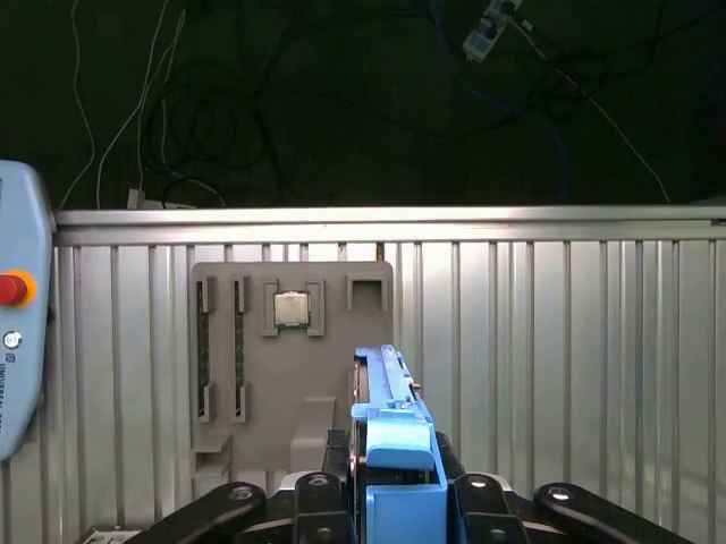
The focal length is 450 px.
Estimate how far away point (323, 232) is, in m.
0.473
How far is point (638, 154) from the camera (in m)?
1.320
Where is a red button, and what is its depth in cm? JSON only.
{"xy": [14, 288], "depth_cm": 41.6}
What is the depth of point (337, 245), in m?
0.473
